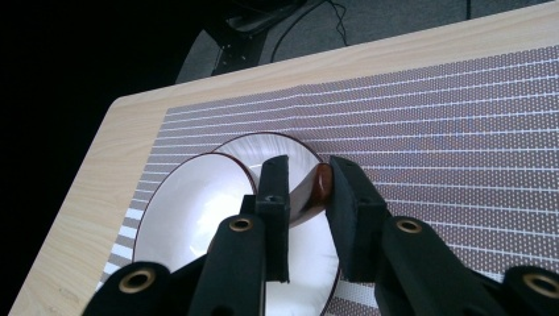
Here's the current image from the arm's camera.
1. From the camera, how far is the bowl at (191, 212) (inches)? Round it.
About 9 in from the camera.
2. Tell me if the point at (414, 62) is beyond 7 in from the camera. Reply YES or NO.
YES
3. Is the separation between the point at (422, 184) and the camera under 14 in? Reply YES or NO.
YES
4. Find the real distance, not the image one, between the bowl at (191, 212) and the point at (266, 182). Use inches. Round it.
They're about 7 in apart.
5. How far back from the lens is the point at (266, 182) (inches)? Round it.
3 in.
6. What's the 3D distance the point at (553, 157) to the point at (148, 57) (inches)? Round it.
Best guess: 52 in.
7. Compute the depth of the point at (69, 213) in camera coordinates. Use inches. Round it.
I'd say 18 in.
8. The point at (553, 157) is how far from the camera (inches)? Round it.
I'd estimate 7 in.
